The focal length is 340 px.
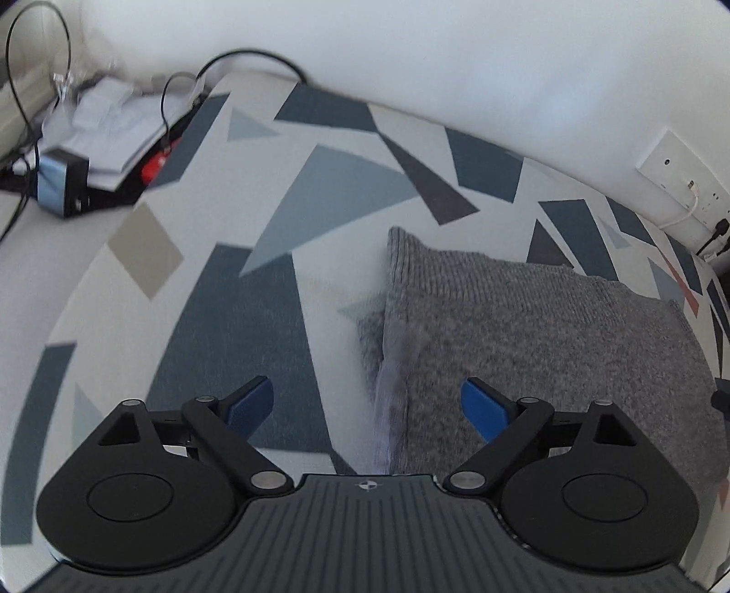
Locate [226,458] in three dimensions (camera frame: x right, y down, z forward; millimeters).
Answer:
(-31, 34, 66)

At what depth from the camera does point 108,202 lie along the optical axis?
9.12 inches

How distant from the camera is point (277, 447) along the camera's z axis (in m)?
0.160

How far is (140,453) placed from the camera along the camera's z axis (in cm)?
6.1

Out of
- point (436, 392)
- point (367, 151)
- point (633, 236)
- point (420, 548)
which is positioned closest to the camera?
point (420, 548)

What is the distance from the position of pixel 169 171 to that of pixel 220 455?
0.267m

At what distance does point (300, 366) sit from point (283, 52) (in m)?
0.331

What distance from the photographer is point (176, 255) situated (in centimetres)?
20.6

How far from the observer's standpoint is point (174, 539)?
0.135 feet

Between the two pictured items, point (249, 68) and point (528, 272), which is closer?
point (528, 272)

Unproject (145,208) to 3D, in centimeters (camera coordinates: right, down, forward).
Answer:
(-17.3, -7.5, 22.1)

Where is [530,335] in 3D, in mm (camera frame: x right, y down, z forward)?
(103, 20, 202)

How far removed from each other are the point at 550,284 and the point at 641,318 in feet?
0.398

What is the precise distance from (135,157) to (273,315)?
225mm

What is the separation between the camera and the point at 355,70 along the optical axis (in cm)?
31.4

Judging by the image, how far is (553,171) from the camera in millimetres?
374

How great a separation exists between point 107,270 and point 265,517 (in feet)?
0.701

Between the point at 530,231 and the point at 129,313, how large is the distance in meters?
0.328

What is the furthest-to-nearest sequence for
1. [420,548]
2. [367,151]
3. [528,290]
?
[367,151]
[528,290]
[420,548]

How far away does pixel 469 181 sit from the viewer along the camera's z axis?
0.306 meters

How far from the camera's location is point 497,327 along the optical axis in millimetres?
201

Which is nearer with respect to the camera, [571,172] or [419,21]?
[419,21]

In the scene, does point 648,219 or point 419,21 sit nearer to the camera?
point 419,21
